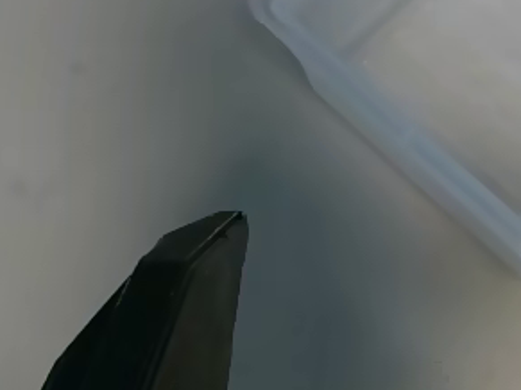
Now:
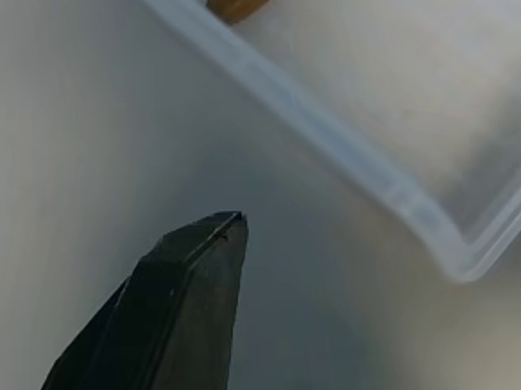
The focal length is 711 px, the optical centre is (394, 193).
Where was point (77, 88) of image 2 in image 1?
[242, 141]
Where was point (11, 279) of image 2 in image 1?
hidden
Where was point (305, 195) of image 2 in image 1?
[431, 239]
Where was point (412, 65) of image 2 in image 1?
out of view
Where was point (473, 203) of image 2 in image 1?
out of view
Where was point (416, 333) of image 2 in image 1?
out of view
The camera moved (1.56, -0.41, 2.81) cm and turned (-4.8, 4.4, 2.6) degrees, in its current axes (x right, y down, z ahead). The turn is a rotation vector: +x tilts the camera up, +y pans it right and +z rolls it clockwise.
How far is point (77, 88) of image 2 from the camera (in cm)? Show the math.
Same point in image 1: (242, 141)
Lens distortion: small
Corrected for the turn = (242, 141) rotated by (4.8, -4.4, -2.6) degrees = (178, 87)
Shift in x = 178 − 77 = 101 px
Pixels from centre = 178 − 394 = -216 px
Depth = (focal length × move right − pixels from centre × move ahead) ÷ shift = (711 × 1.56 − (-216) × 2.81) ÷ 101 = (1109.16 − (-606.96)) ÷ 101 = 1716.12 ÷ 101 = 17.0 cm
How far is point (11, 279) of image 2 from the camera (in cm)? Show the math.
Same point in image 1: hidden, so can't triangulate
Depth by eye ≈ 15.2 cm
